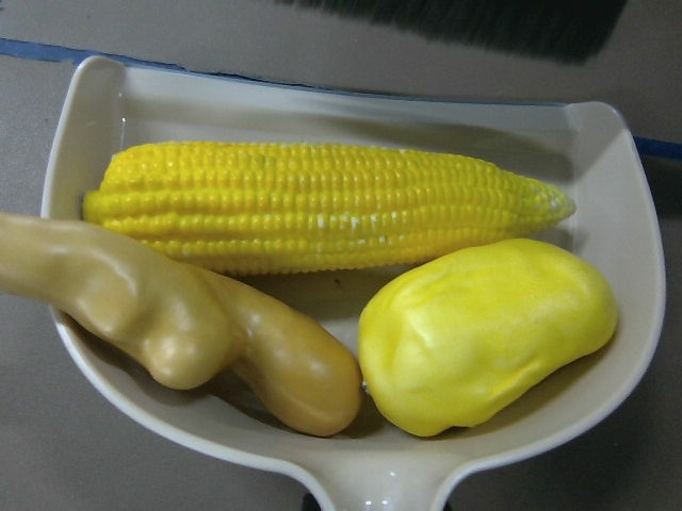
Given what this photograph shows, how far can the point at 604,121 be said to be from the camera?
0.749ft

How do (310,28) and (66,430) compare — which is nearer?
(66,430)

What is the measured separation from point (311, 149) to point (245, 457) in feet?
0.345

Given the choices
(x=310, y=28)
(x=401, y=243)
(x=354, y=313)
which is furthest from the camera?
(x=310, y=28)

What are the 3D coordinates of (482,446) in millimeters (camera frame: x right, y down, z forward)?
(42, 57, 149)

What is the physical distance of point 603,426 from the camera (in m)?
0.220

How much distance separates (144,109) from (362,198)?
0.387ft

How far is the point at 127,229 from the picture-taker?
16.5 centimetres

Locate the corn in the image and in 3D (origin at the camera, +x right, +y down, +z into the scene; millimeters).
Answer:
[321,203], at (-7, -19, 173)

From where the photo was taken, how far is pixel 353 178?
176 mm

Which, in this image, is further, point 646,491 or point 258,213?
point 646,491

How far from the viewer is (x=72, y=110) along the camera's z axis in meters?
0.198

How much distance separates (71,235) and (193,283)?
0.037m

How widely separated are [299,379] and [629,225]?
147mm

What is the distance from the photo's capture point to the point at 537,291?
0.164m

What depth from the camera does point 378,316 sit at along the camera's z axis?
6.84 inches

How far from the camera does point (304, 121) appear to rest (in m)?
0.236

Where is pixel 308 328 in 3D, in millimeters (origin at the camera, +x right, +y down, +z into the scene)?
(-12, 25, 175)
